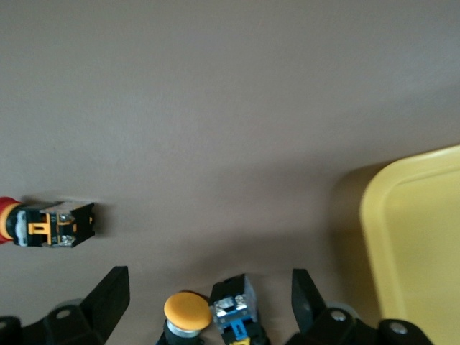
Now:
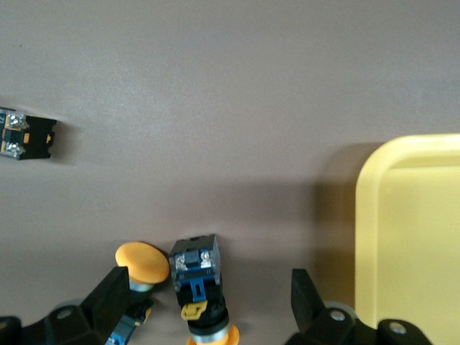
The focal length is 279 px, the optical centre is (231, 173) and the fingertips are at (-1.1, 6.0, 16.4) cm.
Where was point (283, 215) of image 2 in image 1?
[303, 248]
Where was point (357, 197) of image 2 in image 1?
[366, 222]
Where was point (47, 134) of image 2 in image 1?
[88, 217]
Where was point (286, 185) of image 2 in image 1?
[300, 221]
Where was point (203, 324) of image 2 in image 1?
out of view
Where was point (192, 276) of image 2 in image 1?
[231, 318]
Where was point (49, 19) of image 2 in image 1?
[71, 120]
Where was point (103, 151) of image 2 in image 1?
[137, 220]
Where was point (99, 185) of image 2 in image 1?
[139, 249]
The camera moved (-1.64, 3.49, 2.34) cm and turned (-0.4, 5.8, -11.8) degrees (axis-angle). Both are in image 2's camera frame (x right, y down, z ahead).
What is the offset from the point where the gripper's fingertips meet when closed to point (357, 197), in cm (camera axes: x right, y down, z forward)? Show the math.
In image 1: (366, 222)
Lens distortion: small
Corrected for the turn = (366, 222) rotated by (0.4, -5.8, 11.8) degrees = (321, 241)
Shift in y = 241 - 197 = 44 px
Pixels from centre = 241 - 173 = 68 px
Depth = (focal length × move down - pixels from centre × move ahead) / shift = (279 × 3.49 - 68 × 2.34) / 44 = (973.71 - 159.12) / 44 = 814.59 / 44 = 18.5 cm
Right of the camera = (x - centre x) × depth / focal length = (357 - 231) × 18.5 / 279 = 8.4 cm
Down from the camera = (y - centre y) × depth / focal length = (197 - 173) × 18.5 / 279 = 1.6 cm
Offset = (right, down, depth) - fingertips = (8.4, 1.6, 18.5) - (-1.1, 6.0, 16.4) = (9.5, -4.4, 2.1) cm
Between the fingers? no
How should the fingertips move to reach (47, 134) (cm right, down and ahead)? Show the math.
In image 1: (88, 217)
Lens distortion: small
Corrected for the turn = (88, 217) rotated by (0.4, -5.8, 11.8) degrees = (44, 183)
Shift in y = 183 - 134 = 49 px
Pixels from centre = 183 - 173 = 10 px
Depth = (focal length × move down - pixels from centre × move ahead) / shift = (279 × 3.49 - 10 × 2.34) / 49 = (973.71 - 23.4) / 49 = 950.31 / 49 = 19.4 cm
Right of the camera ≈ -13.0 cm
Down from the camera ≈ -2.8 cm
Offset = (right, down, depth) - fingertips = (-13.0, -2.8, 19.4) - (-1.1, 6.0, 16.4) = (-11.9, -8.8, 3.0) cm
Between the fingers? no
